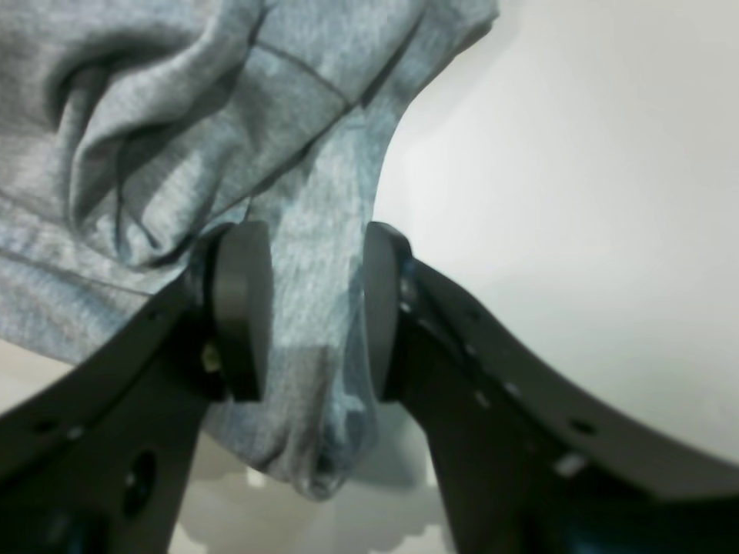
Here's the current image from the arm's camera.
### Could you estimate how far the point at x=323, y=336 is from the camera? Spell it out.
one hundred twenty-five millimetres

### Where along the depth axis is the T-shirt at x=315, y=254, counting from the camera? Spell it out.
one hundred thirty millimetres

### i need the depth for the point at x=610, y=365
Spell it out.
one hundred fifty-eight millimetres

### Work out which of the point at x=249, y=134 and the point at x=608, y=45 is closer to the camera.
the point at x=249, y=134

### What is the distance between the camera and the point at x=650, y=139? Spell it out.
one hundred sixty millimetres

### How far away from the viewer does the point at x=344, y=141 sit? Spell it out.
one hundred thirty-five millimetres

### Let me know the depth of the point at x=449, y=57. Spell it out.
one hundred fifty-four millimetres

